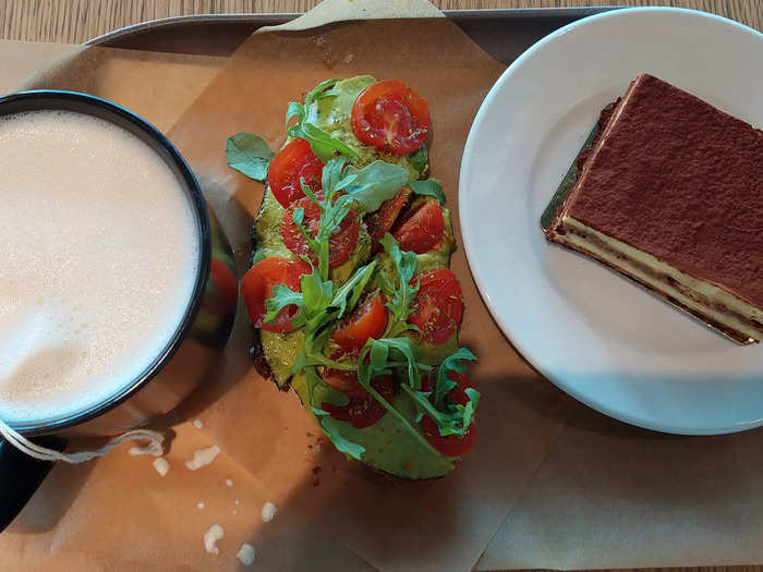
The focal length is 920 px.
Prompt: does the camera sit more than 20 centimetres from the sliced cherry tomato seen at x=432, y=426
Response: Yes

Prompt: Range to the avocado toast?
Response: It's roughly 35.9 centimetres from the lens.

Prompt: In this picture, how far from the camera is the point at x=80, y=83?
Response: 39.9 centimetres, roughly.

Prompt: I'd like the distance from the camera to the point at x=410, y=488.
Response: Approximately 38.0 centimetres.

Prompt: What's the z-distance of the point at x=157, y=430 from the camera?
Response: 38.6 centimetres.

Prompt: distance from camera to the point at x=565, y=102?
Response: Depth: 39.0 centimetres.

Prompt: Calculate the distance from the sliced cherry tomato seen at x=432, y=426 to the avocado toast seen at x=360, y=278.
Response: Just about 6.6 centimetres.

